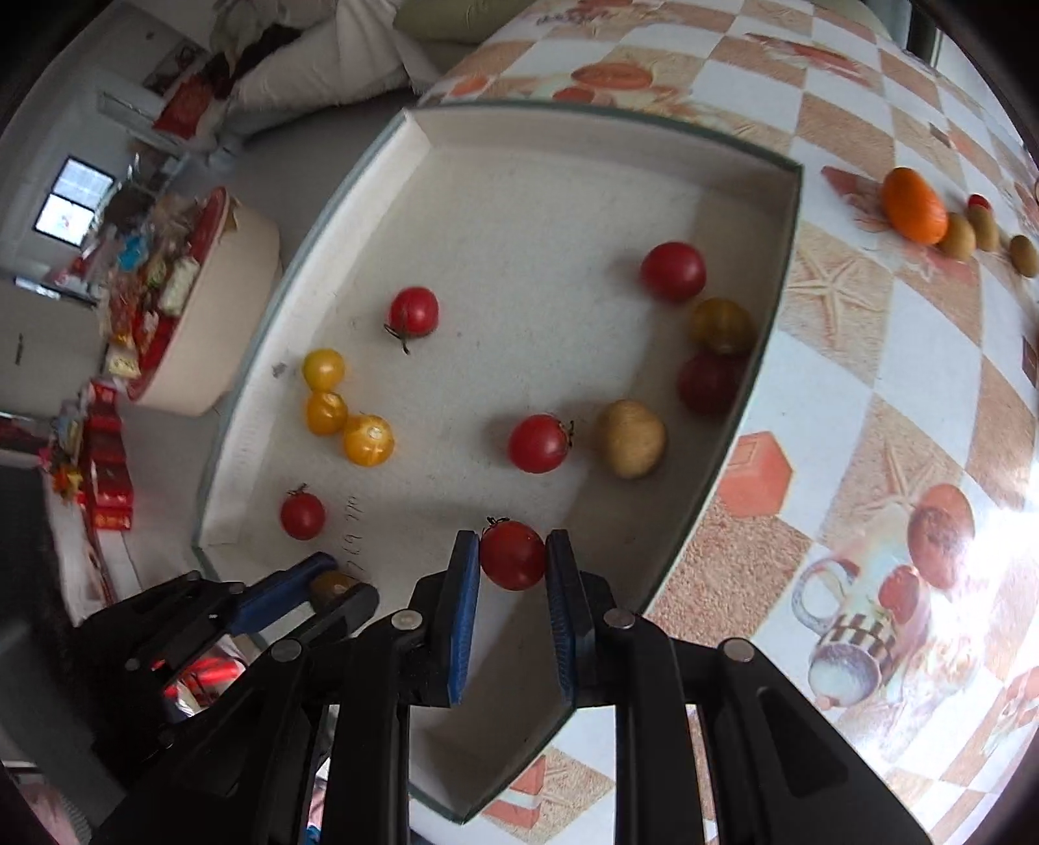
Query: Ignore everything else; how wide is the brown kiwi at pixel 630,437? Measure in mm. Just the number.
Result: 23
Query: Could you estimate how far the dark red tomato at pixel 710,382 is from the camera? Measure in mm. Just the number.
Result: 116
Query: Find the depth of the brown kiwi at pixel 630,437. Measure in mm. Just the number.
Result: 115
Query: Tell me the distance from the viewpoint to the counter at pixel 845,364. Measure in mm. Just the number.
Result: 112
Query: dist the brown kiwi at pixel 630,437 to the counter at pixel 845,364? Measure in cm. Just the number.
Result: 9.9
